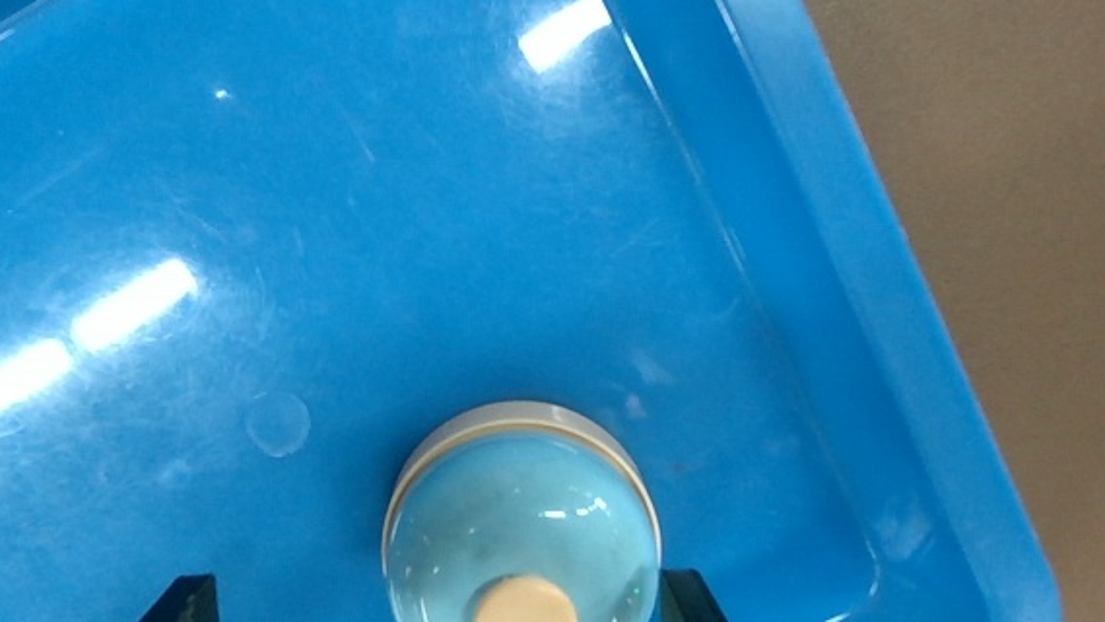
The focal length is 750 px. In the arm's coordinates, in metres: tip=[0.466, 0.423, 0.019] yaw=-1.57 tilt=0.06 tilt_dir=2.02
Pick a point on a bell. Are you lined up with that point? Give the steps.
Bell: at (523, 551)
Spot straight below the gripper: (438, 585)
Error right in the picture ≈ 0.018 m
Error up in the picture ≈ 0.015 m
Picture right, in the arm's axes = (cos(yaw), sin(yaw)) = (cos(-1.57), sin(-1.57)) = (0.001, -1.000)
Picture up, in the arm's axes = (-sin(yaw), cos(yaw)) = (1.000, 0.001)
Move = error right × picture right + error up × picture up = 0.018 × (0.001, -1.000) + 0.015 × (1.000, 0.001) = (0.015, -0.018) m
New position = tip + move = (0.466, 0.423) + (0.015, -0.018) = (0.481, 0.405) m
Length of the move = √(0.015² + (-0.018)²) = 0.023 m
Lined up (within 0.02 m)? 0.023 ≥ 0.02, so no
